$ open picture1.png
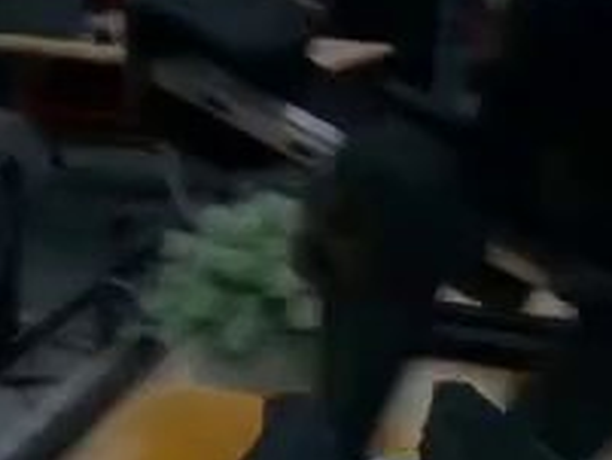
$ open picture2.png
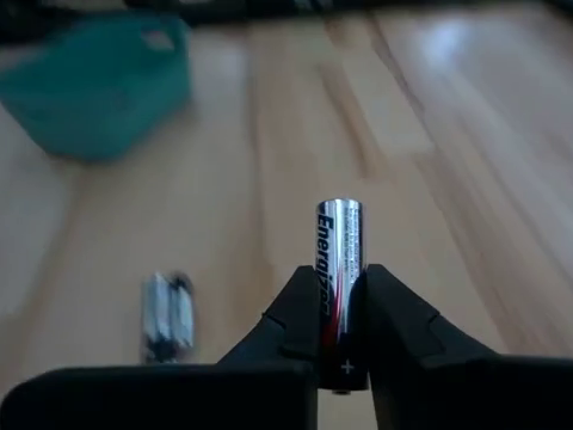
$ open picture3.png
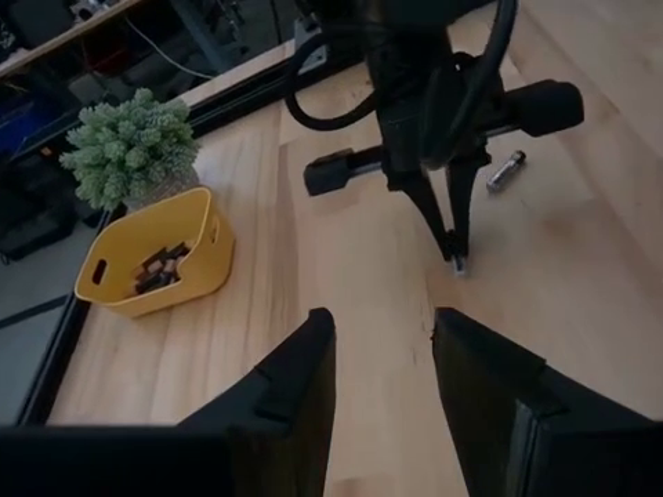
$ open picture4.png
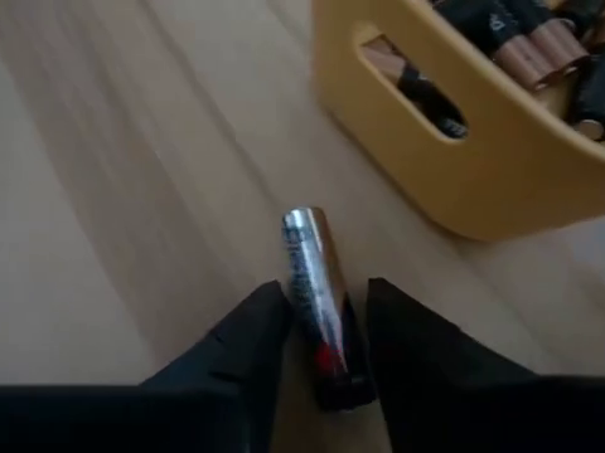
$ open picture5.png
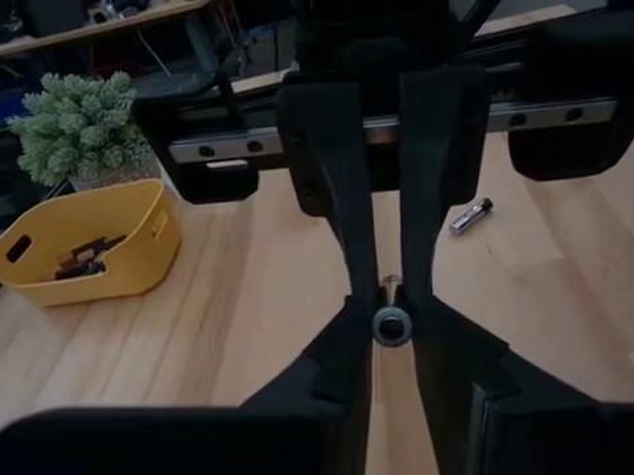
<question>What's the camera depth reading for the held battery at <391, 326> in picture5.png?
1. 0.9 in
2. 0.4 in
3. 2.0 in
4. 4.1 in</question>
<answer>4</answer>
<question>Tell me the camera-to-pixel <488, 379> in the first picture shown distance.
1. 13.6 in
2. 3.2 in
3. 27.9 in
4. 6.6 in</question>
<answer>3</answer>
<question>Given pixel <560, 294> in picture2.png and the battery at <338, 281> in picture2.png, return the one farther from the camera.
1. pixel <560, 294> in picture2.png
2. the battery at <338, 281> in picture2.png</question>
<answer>1</answer>
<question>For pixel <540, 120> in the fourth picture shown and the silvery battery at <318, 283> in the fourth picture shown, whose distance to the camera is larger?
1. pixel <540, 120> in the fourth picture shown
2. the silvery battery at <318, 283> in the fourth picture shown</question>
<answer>2</answer>
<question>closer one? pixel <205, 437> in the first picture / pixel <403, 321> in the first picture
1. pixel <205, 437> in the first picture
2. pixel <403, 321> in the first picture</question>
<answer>2</answer>
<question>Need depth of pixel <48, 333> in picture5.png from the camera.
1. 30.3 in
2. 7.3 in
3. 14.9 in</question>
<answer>3</answer>
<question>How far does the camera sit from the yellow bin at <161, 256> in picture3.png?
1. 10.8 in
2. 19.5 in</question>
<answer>2</answer>
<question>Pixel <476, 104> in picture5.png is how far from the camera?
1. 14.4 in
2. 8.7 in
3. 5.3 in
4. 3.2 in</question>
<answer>3</answer>
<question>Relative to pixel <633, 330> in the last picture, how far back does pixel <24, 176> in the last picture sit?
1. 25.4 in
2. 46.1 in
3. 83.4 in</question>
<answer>3</answer>
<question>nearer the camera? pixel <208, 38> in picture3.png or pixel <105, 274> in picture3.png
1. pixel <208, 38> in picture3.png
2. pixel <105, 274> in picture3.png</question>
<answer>2</answer>
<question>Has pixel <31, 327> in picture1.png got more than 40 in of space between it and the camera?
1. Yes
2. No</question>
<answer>1</answer>
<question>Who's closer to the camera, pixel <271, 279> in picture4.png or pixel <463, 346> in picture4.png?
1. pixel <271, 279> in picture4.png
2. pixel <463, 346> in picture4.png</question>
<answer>2</answer>
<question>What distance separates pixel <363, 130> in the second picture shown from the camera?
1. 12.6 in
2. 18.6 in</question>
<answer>1</answer>
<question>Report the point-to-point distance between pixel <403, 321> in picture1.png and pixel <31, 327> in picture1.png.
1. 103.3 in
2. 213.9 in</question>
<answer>1</answer>
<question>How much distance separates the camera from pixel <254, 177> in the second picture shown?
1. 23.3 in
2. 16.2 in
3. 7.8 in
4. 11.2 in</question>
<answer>4</answer>
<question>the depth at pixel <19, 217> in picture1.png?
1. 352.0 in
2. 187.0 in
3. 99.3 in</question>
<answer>3</answer>
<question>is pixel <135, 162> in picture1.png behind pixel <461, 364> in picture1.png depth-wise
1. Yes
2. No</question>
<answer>1</answer>
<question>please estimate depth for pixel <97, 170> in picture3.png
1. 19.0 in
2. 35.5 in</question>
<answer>1</answer>
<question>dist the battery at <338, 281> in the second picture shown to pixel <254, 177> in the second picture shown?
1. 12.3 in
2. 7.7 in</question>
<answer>2</answer>
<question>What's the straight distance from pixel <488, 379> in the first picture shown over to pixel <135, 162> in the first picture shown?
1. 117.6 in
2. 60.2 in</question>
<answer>1</answer>
